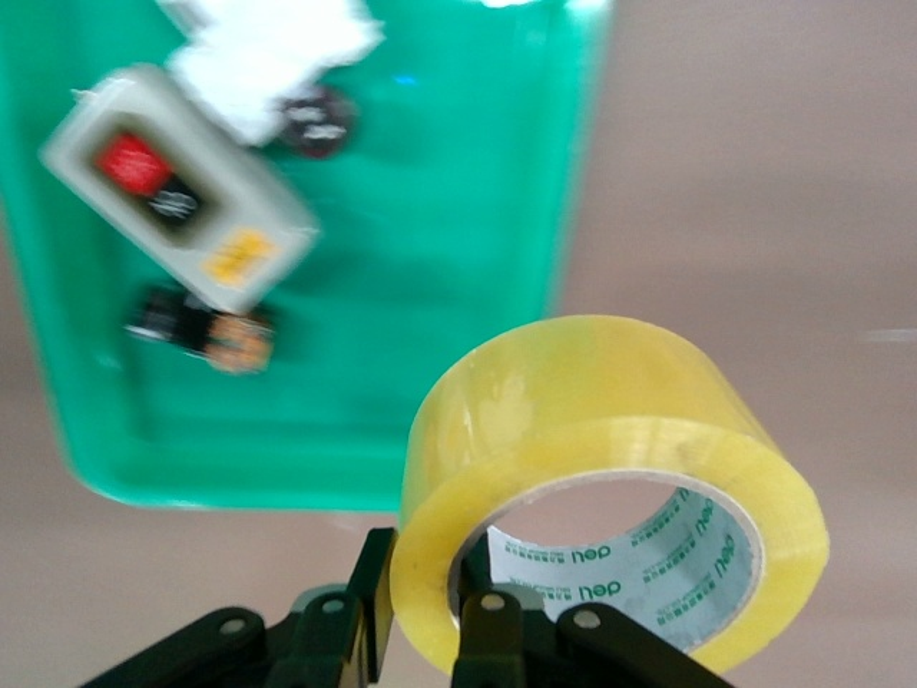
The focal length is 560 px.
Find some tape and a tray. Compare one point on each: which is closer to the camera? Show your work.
Tape: at (565, 402), depth ≈ 11.9 cm
Tray: at (447, 199), depth ≈ 29.3 cm
Comparison: 11.9 < 29.3
Closer to the camera: tape
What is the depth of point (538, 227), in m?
0.283
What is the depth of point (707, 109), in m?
0.288
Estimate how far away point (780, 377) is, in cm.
37.3
